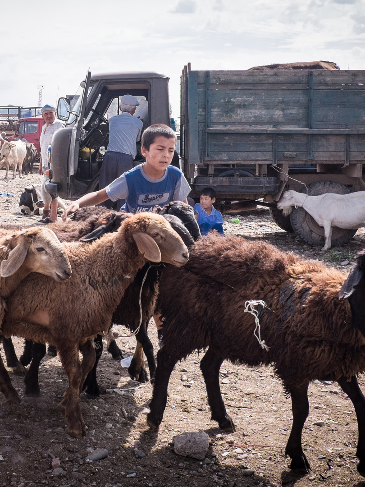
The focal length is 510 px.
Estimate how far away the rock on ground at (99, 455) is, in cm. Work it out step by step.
Edges: (87, 458), (107, 450)
Real size ≈ 13.7 cm
Apparent size = √((107 − 87)² + (458 − 450)²) = 22 px
Depth = focal length × real size / apparent size = 510 × 13.7 / 22 = 317.6 cm
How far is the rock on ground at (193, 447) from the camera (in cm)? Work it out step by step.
Edges: (173, 446), (208, 445)
Real size ≈ 22.9 cm
Apparent size = √((208 − 173)² + (446 − 445)²) = 35 px
Depth = focal length × real size / apparent size = 510 × 22.9 / 35 = 333.7 cm
